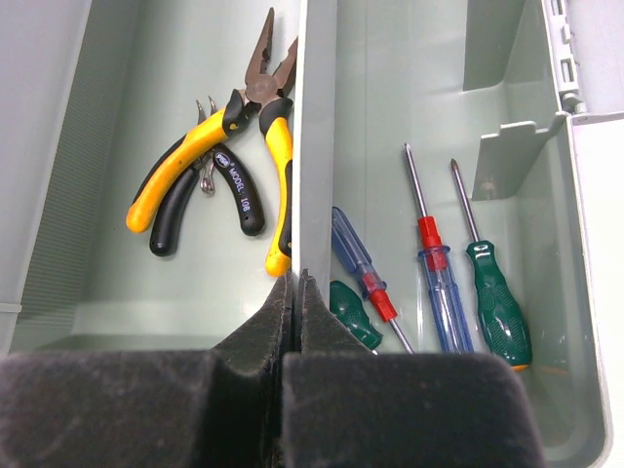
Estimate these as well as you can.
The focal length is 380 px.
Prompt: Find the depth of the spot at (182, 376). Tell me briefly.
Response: About 1.3 in.

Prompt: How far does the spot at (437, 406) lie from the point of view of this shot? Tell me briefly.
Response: It's 1.2 in away.

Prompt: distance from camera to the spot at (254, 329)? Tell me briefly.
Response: I'd estimate 3.7 in.

